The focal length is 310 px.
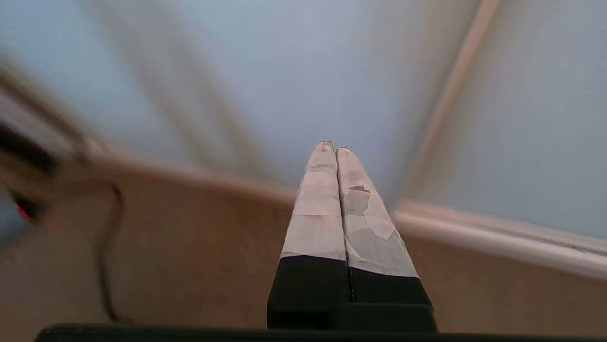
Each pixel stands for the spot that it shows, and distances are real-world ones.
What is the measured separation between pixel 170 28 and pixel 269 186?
1.520 feet

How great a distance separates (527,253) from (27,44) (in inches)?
41.66

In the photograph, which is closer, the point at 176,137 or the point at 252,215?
the point at 176,137

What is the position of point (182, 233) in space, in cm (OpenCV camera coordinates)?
(-33.7, 17.4, 82.3)

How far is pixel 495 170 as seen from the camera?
0.455 m

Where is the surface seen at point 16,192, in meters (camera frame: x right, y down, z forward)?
(-0.889, 0.069, 0.918)

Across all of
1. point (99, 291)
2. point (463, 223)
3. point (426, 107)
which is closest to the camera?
point (426, 107)

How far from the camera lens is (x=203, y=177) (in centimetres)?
83.3

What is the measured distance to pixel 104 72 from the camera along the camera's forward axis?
1.737 feet

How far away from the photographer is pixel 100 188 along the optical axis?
0.902 metres

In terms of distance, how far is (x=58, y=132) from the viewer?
0.816 metres

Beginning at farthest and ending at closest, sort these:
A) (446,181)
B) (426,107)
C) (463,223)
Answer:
1. (463,223)
2. (446,181)
3. (426,107)

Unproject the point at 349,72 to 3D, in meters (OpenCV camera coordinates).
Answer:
(0.052, -0.120, 0.377)

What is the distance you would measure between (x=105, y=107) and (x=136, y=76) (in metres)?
0.194

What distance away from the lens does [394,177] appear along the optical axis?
0.566 metres

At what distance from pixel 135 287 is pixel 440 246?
77.7 cm

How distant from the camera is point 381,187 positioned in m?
0.600

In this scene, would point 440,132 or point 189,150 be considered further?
point 189,150

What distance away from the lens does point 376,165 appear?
539 mm

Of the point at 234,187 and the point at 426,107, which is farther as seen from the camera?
the point at 234,187

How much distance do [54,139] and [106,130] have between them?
22.8cm

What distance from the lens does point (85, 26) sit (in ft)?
1.439

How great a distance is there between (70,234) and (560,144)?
1.101 metres
